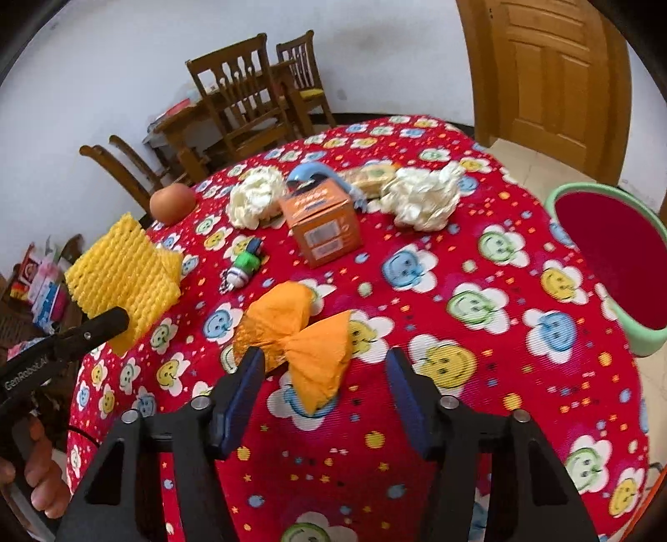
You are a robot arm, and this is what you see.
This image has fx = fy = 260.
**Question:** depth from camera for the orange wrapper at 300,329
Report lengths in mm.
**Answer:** 135 mm.

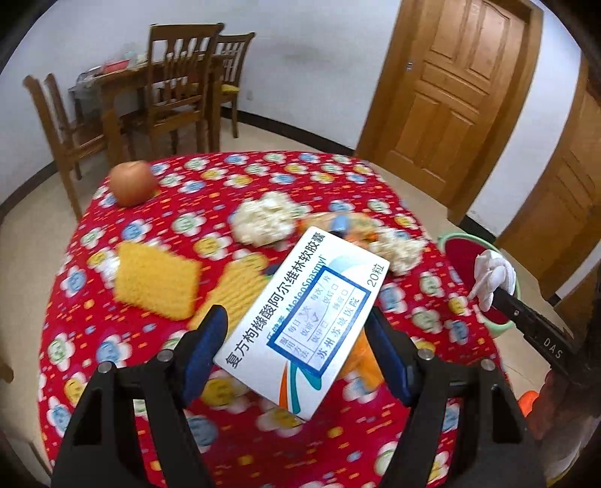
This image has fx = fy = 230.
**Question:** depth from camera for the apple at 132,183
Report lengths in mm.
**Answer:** 249 mm.

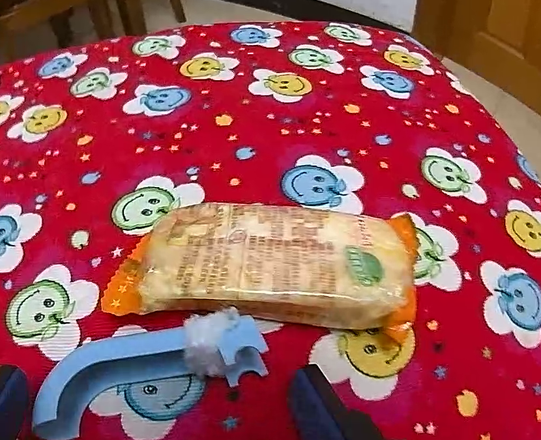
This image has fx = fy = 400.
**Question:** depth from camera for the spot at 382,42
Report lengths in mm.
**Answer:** 291 mm.

